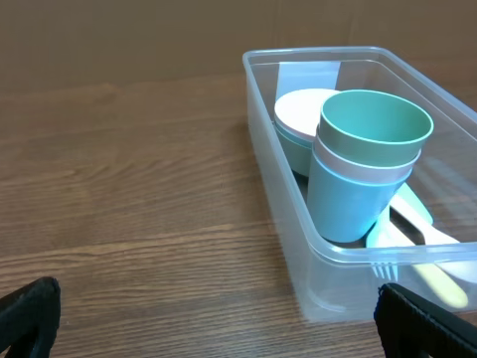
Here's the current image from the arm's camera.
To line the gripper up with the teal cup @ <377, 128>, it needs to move 0.129 m to the right.
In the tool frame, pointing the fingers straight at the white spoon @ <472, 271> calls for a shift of 0.150 m to the right and 0.060 m down.
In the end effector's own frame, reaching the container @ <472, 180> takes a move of 0.228 m to the right, 0.055 m down and 0.189 m forward.
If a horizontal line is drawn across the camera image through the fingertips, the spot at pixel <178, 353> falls below it.
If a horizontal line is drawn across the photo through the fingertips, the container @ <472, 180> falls above it.
